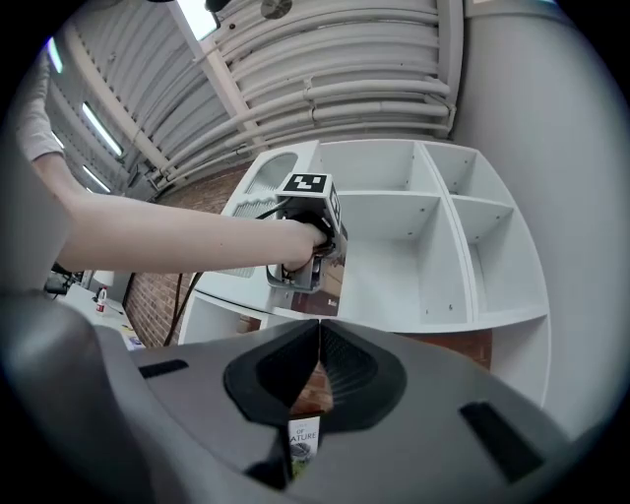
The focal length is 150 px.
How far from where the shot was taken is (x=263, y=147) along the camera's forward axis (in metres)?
1.206

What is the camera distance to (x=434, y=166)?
1.181 ft

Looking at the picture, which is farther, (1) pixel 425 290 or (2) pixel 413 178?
(2) pixel 413 178

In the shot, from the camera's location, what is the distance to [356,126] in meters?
0.908

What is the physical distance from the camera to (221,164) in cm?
148.6

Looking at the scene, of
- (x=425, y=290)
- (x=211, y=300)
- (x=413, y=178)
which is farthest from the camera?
(x=413, y=178)

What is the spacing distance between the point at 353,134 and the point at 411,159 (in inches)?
31.82

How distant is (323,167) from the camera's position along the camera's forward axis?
60.7cm

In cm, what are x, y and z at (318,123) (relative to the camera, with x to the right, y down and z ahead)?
(1.1, -100.2, 97.1)

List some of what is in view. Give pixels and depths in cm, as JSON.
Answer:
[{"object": "white shelf", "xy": [394, 267], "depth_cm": 49.8}]

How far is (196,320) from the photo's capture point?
1.134 ft

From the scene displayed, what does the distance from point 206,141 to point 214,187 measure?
0.504 m

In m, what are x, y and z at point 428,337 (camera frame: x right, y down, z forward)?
(0.393, 0.308, 0.406)

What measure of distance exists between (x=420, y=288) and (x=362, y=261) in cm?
22.4

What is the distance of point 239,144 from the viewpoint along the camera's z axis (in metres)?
1.214

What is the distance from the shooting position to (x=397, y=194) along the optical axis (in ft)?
1.130

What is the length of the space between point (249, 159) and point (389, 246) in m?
1.616

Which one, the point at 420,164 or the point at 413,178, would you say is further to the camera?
the point at 413,178
